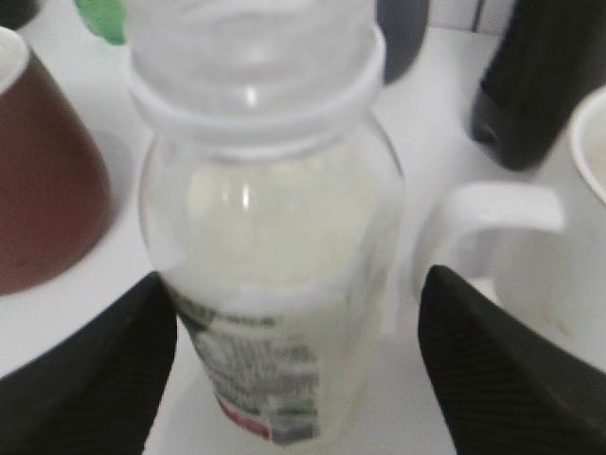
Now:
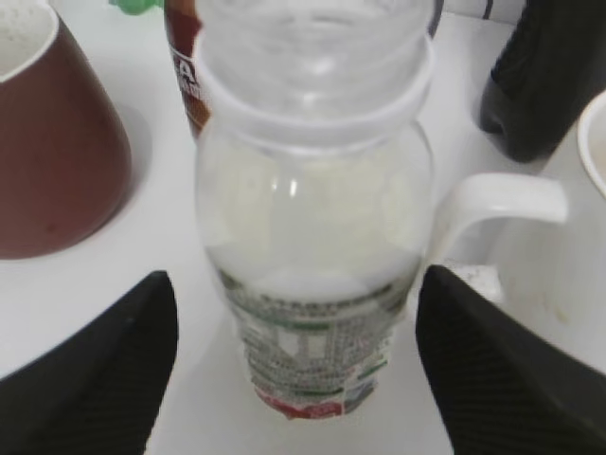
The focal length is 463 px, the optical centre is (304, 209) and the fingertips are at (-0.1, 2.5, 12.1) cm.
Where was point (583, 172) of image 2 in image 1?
[578, 176]
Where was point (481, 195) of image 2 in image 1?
[471, 206]
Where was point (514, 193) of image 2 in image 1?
[507, 201]
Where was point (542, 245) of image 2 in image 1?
[539, 255]
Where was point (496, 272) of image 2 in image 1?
[493, 285]
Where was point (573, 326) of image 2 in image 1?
[576, 337]
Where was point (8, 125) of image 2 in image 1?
out of view
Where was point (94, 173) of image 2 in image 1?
[67, 204]
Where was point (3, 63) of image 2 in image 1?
out of view
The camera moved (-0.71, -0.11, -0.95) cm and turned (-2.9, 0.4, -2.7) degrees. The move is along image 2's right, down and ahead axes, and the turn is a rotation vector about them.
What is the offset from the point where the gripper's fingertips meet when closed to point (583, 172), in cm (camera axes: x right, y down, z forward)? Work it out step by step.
Match in image 1: (578, 176)
Lens distortion: small
Without the rotation = (578, 176) rotated by (2.9, -0.4, 2.7) degrees = (577, 165)
Shift in y = 165 - 172 = -7 px, too small to triangulate
Depth ≈ 12.3 cm
Right of the camera = (x - centre x) * depth / focal length = (583 - 304) * 12.3 / 463 = 7.4 cm
Down from the camera = (y - centre y) * depth / focal length = (172 - 209) * 12.3 / 463 = -1.0 cm
Offset = (right, down, depth) - fingertips = (7.4, -1.0, 12.3) - (-0.1, 2.5, 12.1) = (7.5, -3.5, 0.2) cm
Would closing now pinch that exact spot? no
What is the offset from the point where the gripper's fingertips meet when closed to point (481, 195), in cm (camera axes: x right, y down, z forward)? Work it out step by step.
Match in image 1: (471, 206)
Lens distortion: small
Without the rotation = (471, 206) rotated by (2.9, -0.4, 2.7) degrees = (468, 190)
Shift in x = 468 - 481 = -13 px
Pixels from centre = 468 - 304 = 164 px
Depth = (focal length * move right - pixels from centre * move ahead) / shift = (463 * (-0.71) - 164 * (-0.95)) / (-13) = (-328.73 - (-155.8)) / (-13) = -172.93 / (-13) = 13.3 cm
Right of the camera = (x - centre x) * depth / focal length = (481 - 304) * 13.3 / 463 = 5.1 cm
Down from the camera = (y - centre y) * depth / focal length = (195 - 209) * 13.3 / 463 = -0.4 cm
Offset = (right, down, depth) - fingertips = (5.1, -0.4, 13.3) - (-0.1, 2.5, 12.1) = (5.2, -2.9, 1.2) cm
Would closing now pinch that exact spot? no
